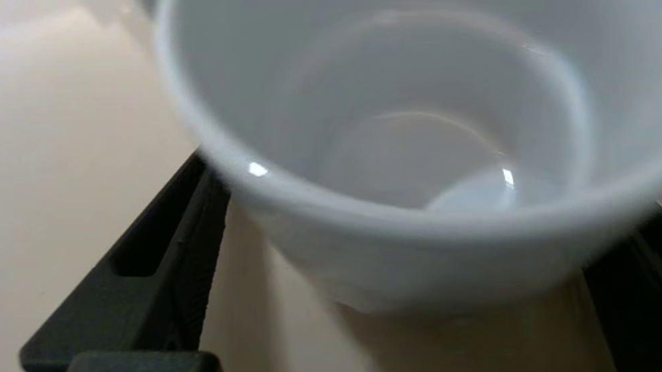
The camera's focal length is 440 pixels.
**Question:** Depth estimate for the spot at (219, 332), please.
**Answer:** 11.0 cm

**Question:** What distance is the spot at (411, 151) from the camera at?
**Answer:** 11.1 cm

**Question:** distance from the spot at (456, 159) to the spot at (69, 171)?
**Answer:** 11.3 cm

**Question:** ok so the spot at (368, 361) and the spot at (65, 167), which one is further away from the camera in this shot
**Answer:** the spot at (65, 167)

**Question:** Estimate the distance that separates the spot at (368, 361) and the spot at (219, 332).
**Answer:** 3.7 cm

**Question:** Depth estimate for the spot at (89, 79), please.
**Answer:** 15.0 cm

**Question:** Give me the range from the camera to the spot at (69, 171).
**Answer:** 13.5 cm

